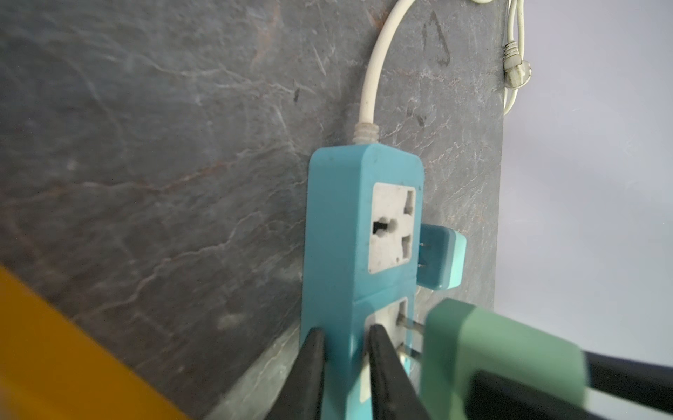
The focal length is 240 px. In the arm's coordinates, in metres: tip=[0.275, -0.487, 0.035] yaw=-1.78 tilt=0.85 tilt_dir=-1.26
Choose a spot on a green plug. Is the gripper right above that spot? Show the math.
Green plug: at (491, 348)
Going straight down, the gripper lands at: (338, 342)
Error right in the picture ≈ 0.024 m
Error up in the picture ≈ 0.008 m (measured in the arm's xy plane; from this camera angle, the point appears below the landing spot)
Picture right, in the arm's axes = (cos(yaw), sin(yaw)) = (cos(-1.78), sin(-1.78)) = (-0.208, -0.978)
Picture up, in the arm's axes = (-sin(yaw), cos(yaw)) = (0.978, -0.208)
Move = error right × picture right + error up × picture up = 0.024 × (-0.208, -0.978) + 0.008 × (0.978, -0.208) = (0.003, -0.025) m
New position = tip + move = (0.275, -0.487) + (0.003, -0.025) = (0.278, -0.512) m
Length of the move = √(0.003² + (-0.025)²) = 0.025 m
Lined up (within 0.02 m)? 0.025 ≥ 0.02, so no
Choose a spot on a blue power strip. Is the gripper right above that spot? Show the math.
Blue power strip: at (335, 217)
Going straight down, the gripper lands at: (338, 342)
Error right in the picture ≈ -0.001 m
Error up in the picture ≈ 0.047 m
Picture right, in the arm's axes = (cos(yaw), sin(yaw)) = (cos(-1.78), sin(-1.78)) = (-0.208, -0.978)
Picture up, in the arm's axes = (-sin(yaw), cos(yaw)) = (0.978, -0.208)
Move = error right × picture right + error up × picture up = -0.001 × (-0.208, -0.978) + 0.047 × (0.978, -0.208) = (0.046, -0.009) m
New position = tip + move = (0.275, -0.487) + (0.046, -0.009) = (0.321, -0.496) m
Length of the move = √(0.046² + (-0.009)²) = 0.047 m
Lined up (within 0.02 m)? 0.047 ≥ 0.02, so no
